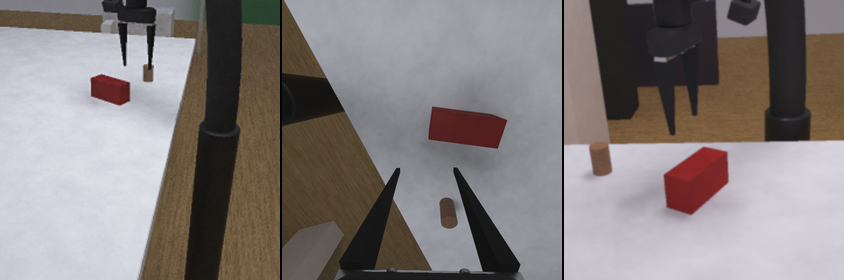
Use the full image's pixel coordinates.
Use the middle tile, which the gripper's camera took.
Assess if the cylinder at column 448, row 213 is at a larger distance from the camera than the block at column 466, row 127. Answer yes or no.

yes

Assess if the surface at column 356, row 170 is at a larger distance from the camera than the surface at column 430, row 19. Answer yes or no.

yes

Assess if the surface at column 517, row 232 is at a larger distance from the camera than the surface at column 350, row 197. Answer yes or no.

no

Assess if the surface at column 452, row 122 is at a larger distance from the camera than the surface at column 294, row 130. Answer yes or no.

no

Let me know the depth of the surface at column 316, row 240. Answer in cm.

113.5 cm

